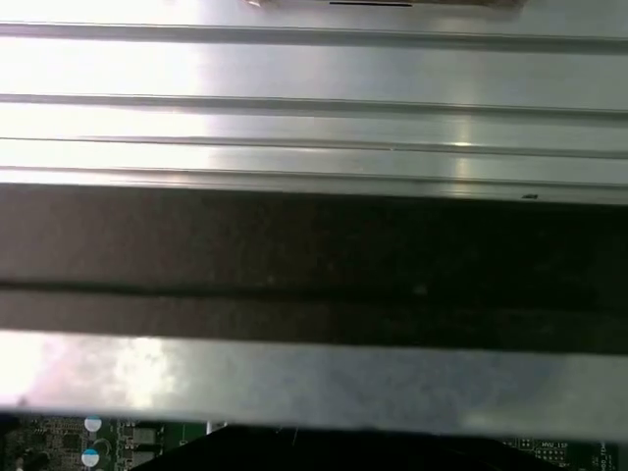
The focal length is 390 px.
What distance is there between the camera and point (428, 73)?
0.208 m

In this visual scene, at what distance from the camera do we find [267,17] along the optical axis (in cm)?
21.0

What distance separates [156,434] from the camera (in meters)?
0.173

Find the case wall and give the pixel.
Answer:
[314, 255]

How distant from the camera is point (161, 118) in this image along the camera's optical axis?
21.0cm

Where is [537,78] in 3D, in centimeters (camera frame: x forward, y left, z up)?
(20.8, -12.1, 8.7)

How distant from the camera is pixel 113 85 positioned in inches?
8.29

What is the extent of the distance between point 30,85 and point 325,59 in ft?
0.532

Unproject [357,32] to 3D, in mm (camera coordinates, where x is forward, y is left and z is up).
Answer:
(209, -25, 112)

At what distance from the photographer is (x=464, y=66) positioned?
20.8cm

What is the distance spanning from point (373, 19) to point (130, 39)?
133mm

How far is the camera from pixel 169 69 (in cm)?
21.1

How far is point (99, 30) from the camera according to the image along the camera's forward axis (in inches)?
8.34

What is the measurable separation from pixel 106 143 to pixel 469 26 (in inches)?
8.16

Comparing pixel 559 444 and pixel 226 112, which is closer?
pixel 559 444

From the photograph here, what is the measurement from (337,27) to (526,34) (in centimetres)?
10.2
